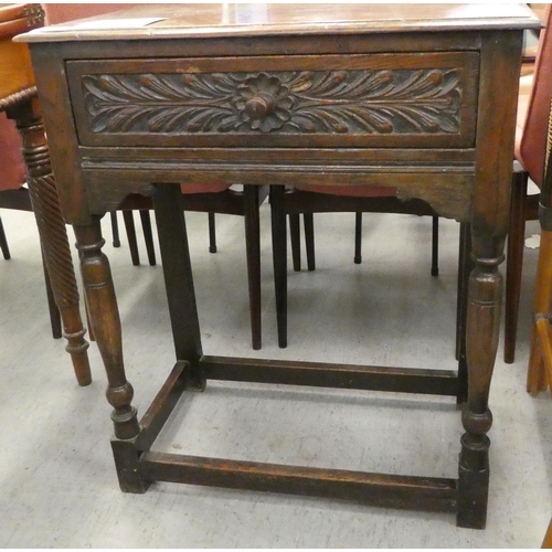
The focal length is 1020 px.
Q: Let me check the distance from the twisted column at pixel (52, 230) to the turned leg at pixel (479, 380).
A: Roughly 0.82m in a straight line.
Q: Tell me which of the turned leg at pixel (479, 380) and the chair leg at pixel (513, 263) is more distant from the lens.
A: the chair leg
Q: ok so pixel (201, 104) and the twisted column, which one is further away from the camera in this shot
A: The twisted column is farther.
